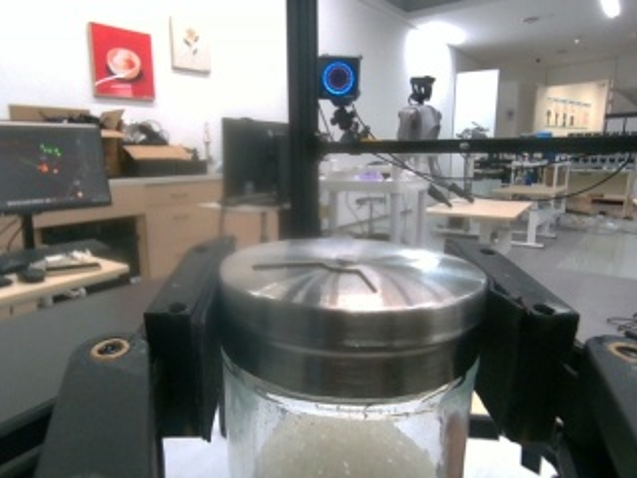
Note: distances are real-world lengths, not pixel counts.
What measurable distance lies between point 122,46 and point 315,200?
2.327m

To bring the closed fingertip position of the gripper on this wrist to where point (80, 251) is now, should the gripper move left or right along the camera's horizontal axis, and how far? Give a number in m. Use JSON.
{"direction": "left", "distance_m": 0.852}

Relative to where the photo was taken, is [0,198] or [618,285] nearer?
[0,198]

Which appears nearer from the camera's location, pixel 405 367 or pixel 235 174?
pixel 405 367

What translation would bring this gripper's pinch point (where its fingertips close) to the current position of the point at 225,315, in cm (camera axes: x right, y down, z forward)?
(-2.0, 0.6, -3.7)

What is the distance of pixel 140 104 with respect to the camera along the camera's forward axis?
315.1cm

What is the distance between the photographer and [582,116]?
6588 millimetres

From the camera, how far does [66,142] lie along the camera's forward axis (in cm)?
152.5

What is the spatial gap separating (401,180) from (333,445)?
177.4cm

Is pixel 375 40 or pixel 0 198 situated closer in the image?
pixel 0 198

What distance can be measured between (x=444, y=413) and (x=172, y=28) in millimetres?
3785

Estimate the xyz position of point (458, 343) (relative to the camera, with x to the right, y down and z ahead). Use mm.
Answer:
(23, 17, 73)

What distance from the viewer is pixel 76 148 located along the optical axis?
155.0 cm

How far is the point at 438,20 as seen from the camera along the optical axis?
248.29 inches

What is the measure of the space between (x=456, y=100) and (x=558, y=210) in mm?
2090

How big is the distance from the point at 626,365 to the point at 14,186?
173.3cm

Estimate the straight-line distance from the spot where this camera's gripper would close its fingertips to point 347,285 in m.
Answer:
0.039

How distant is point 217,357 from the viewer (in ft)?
0.268

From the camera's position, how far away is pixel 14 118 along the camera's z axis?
99.35 inches

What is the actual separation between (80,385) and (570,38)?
7736 mm

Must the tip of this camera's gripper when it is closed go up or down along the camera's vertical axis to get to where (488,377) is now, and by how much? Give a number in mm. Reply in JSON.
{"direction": "down", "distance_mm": 18}

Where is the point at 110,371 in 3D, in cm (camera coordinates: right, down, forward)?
(-3.1, 2.0, 6.2)

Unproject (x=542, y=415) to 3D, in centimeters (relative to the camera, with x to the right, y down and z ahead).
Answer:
(3.9, 3.1, 7.7)

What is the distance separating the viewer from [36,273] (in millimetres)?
1220

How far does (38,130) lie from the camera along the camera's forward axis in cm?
145.3

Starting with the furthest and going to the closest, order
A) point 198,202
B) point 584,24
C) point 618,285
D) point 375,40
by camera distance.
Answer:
point 584,24 → point 375,40 → point 618,285 → point 198,202

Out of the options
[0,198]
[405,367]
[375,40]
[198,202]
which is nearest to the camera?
[405,367]
